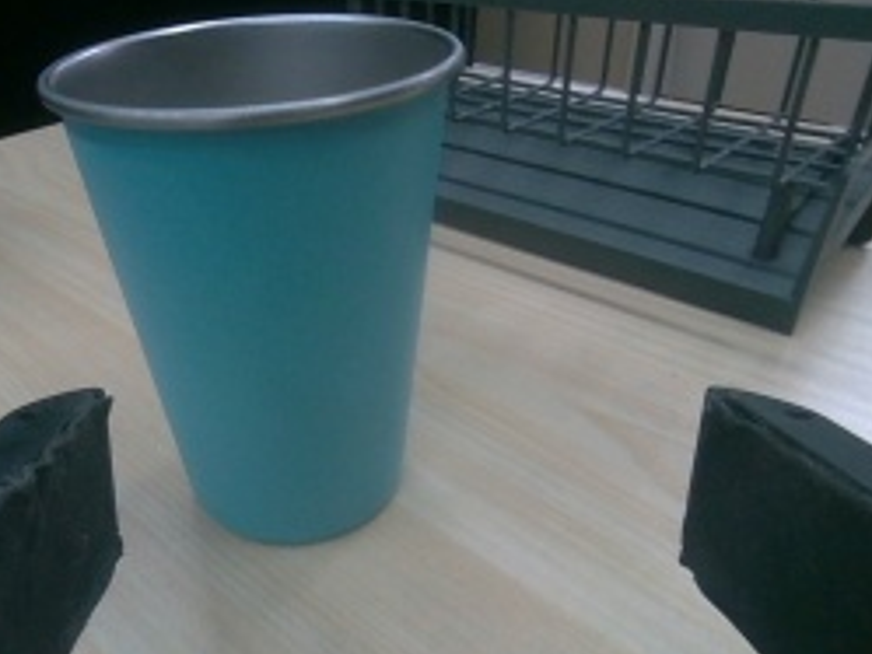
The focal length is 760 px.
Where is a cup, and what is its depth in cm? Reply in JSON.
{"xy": [264, 271], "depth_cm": 14.5}
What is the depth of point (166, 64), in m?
0.184
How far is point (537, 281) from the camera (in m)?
0.308
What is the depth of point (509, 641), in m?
0.172
